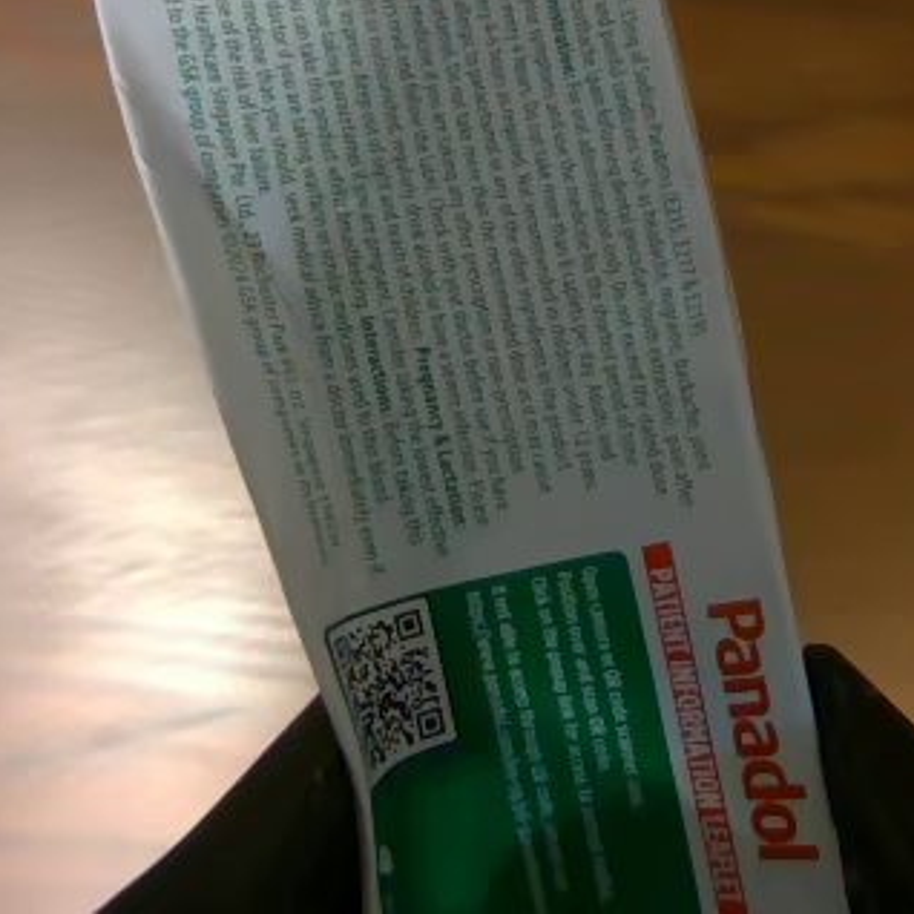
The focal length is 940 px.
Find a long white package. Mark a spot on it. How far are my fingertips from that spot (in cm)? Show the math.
Where the fingertips would meet: at (570, 735), depth ≈ 9.5 cm
Long white package: at (392, 56), depth ≈ 7.8 cm
Ahead = object depth - fingertip depth = 7.8 - 9.5 = -1.7 cm
Right of the fingertips ≈ -1.5 cm
Down from the fingertips ≈ -6.3 cm
Distance = √(ahead² + right² + down²) = √((-1.7)² + (-1.5)² + (-6.3)²) = 6.7 cm
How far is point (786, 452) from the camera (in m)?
0.299
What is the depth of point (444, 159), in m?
0.078
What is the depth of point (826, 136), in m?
0.259
